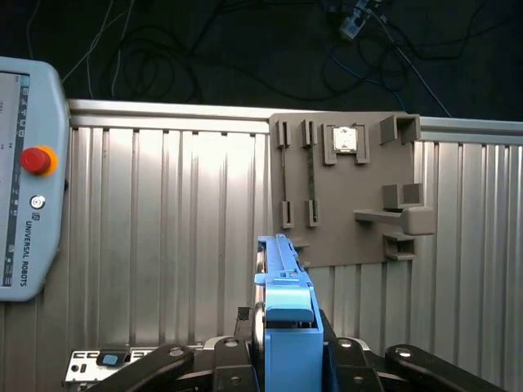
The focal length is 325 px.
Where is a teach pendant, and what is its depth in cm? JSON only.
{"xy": [25, 178], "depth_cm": 39.0}
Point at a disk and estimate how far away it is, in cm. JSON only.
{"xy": [259, 331], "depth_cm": 11.3}
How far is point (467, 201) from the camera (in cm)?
48.4
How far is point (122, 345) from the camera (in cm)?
43.5
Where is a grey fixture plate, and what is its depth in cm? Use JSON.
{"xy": [343, 187], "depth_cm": 45.9}
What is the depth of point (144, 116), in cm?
43.9
